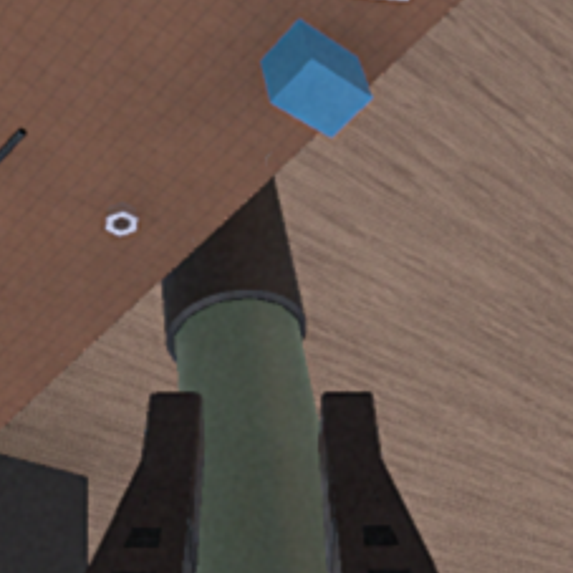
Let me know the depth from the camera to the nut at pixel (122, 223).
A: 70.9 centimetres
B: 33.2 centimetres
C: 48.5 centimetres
C: 48.5 centimetres
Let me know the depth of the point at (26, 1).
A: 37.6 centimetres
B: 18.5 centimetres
A: 37.6 centimetres
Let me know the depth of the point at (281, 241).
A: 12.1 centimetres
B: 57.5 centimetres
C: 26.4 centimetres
B: 57.5 centimetres
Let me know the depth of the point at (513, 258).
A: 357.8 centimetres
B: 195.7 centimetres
B: 195.7 centimetres
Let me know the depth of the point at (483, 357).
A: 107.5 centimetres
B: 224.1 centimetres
B: 224.1 centimetres
